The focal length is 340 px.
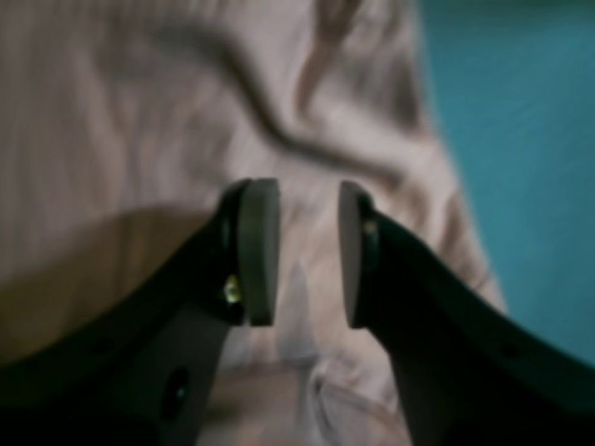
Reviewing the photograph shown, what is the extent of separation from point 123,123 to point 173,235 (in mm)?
54

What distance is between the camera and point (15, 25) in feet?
0.49

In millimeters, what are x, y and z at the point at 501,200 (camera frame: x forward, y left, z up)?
(157, -96, 11)

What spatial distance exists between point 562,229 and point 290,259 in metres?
0.13

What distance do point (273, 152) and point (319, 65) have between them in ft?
0.14

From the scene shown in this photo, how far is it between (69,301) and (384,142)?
0.538ft

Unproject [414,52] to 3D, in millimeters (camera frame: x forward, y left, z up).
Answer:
(149, -52, 76)

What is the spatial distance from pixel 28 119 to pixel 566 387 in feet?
0.66

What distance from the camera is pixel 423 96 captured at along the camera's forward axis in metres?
0.15

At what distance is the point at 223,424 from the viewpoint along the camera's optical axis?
167 mm

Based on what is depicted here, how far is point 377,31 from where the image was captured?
0.486ft

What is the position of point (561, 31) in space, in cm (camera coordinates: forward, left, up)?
(14.7, -11.8, 8.5)

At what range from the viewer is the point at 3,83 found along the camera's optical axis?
0.498ft

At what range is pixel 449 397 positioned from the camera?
6.2 centimetres

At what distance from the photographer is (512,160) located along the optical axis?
0.508 ft

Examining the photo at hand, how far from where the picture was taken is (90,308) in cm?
16.1

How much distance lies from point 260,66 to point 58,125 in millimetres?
94

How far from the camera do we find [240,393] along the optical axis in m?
0.17
